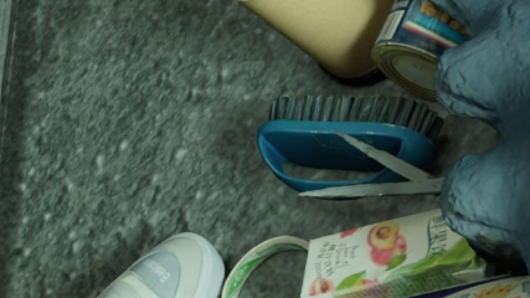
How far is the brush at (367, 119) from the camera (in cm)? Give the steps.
Edges: (256, 142), (438, 142)
True size across the view ≈ 12.6 cm
Size in pixels = 438 − 256 = 182 px
Focal length ≈ 1140 px
Depth = focal length × true size / size in pixels = 1140 × 12.6 / 182 = 78.9 cm
